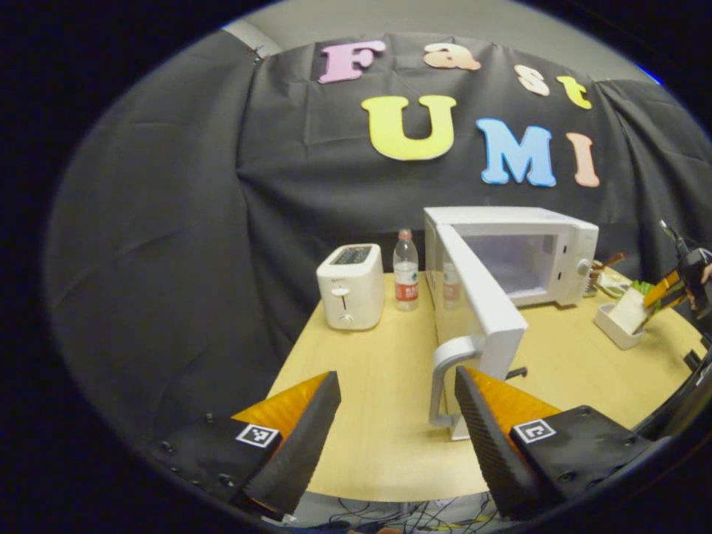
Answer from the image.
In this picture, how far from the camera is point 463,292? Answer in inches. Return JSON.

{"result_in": 8.5}

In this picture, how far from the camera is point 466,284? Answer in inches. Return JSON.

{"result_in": 8.4}

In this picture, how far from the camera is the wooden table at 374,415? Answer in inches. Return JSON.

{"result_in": 12.4}

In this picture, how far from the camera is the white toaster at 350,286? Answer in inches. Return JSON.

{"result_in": 20.0}

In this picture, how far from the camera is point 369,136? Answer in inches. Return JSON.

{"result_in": 28.0}

